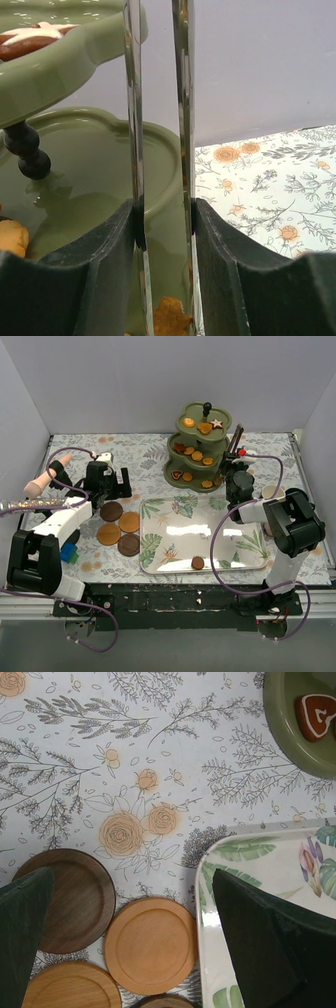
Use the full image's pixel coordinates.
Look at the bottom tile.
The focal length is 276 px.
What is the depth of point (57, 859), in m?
0.23
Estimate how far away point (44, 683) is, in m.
0.23
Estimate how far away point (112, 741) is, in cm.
24.5
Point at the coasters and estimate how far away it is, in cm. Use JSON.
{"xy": [151, 946], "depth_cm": 24.8}
